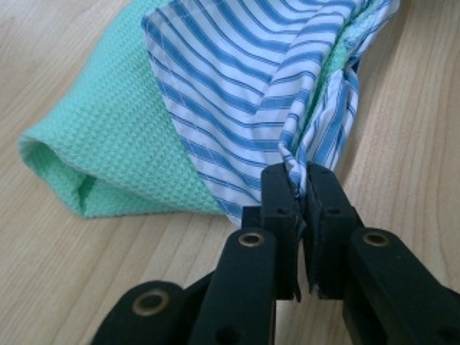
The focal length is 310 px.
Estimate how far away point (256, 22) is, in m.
0.144
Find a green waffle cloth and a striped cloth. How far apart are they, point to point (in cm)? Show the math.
Green waffle cloth: at (104, 150), depth ≈ 12.6 cm
Striped cloth: at (253, 58), depth ≈ 13.8 cm
Difference in the image plane ≈ 7.3 cm
Depth difference = 13.8 - 12.6 = 1.2 cm
Distance = sqrt(difference in the image plane^2 + depth difference^2) = sqrt(7.3^2 + 1.2^2) = 7.4 cm
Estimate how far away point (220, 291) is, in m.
0.057
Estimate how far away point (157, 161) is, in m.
0.128
